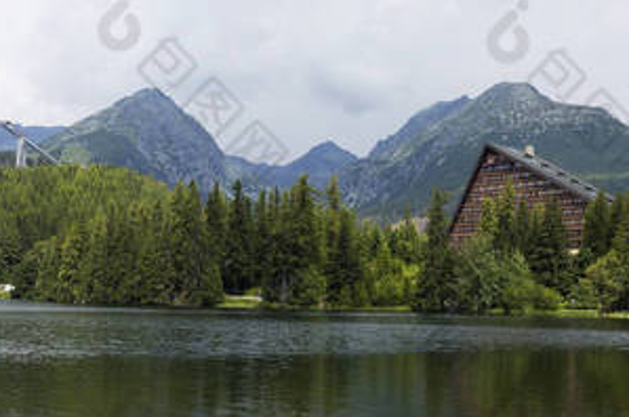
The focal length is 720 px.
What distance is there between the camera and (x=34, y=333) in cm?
7170

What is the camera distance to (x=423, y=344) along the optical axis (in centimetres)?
6186

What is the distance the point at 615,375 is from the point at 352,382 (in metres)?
15.9

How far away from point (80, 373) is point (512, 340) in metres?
41.3

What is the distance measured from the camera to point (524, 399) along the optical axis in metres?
32.1

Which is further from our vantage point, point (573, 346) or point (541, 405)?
point (573, 346)

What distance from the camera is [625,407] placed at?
97.4ft

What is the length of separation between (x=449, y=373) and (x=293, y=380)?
955 centimetres

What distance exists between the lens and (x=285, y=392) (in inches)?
1345

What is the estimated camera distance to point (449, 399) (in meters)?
32.2

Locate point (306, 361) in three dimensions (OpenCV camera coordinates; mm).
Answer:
(-503, 10485, 48442)

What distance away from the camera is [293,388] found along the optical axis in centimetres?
3557

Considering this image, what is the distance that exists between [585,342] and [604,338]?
646 cm

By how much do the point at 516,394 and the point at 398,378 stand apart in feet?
25.9

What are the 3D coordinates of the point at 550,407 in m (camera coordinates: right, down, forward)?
(10.22, 8.63, 29.72)

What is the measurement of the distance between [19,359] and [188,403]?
22.0 metres

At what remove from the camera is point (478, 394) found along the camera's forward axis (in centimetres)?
3338

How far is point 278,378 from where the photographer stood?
39.7 m

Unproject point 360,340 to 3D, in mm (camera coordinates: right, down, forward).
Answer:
(4407, 12407, 66187)
